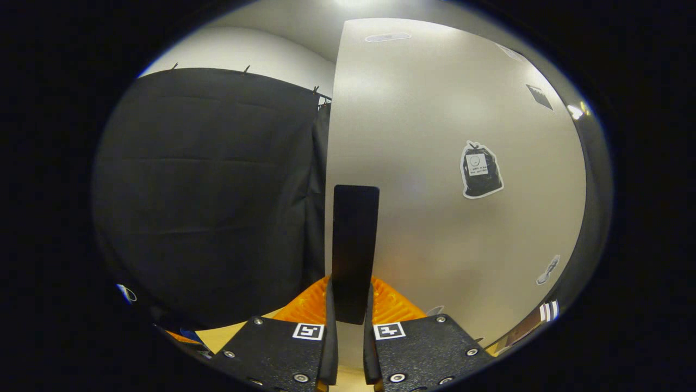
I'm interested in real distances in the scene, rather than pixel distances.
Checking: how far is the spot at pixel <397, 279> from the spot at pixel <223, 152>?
Roughly 31.1 inches.
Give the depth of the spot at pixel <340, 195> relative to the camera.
Roughly 4.4 inches.
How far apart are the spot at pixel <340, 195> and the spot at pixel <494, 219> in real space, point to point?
Roughly 5.0 inches.
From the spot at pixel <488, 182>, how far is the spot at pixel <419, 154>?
Roughly 2.6 inches.
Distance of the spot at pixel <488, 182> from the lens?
Roughly 4.1 inches.
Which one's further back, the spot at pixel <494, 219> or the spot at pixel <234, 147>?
The spot at pixel <234, 147>.
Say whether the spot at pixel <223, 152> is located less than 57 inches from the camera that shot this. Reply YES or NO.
YES.
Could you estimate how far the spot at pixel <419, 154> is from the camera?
Roughly 5.1 inches.
